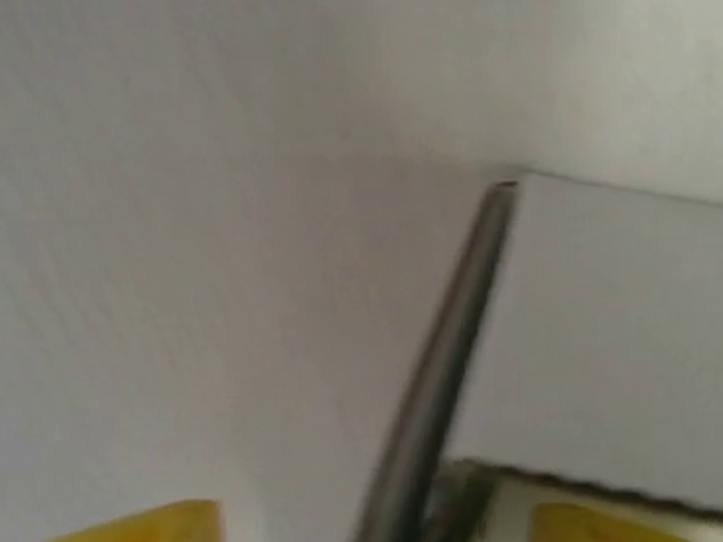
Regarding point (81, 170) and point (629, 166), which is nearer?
point (629, 166)

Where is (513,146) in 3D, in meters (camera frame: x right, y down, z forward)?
(0.015, -0.012, 0.074)

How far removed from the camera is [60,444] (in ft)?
0.444

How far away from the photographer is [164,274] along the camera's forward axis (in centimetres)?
10.0

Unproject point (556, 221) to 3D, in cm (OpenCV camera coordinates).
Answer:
(2.0, -0.5, 8.0)

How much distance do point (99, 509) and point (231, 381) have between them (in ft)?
0.186

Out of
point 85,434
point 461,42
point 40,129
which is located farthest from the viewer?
point 85,434

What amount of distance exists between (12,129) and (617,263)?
70 millimetres

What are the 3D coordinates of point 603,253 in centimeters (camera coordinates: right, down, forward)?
(2.4, -0.2, 7.7)

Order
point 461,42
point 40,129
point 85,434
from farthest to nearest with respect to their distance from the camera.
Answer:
point 85,434, point 40,129, point 461,42

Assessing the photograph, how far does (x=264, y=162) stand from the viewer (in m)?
0.084

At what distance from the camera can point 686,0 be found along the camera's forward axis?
0.061 meters

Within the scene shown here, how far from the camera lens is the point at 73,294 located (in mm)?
108

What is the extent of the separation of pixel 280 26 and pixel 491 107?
0.021 m

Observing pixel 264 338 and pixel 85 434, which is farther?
pixel 85 434

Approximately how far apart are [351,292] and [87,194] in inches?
1.37

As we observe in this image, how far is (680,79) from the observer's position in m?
0.065

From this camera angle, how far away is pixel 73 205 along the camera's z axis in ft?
0.317

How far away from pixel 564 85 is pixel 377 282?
0.032 m

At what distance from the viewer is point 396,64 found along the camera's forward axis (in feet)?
0.236

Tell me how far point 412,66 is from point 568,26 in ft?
0.047

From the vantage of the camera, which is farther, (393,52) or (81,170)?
(81,170)

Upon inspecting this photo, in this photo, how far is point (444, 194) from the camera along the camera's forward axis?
80mm
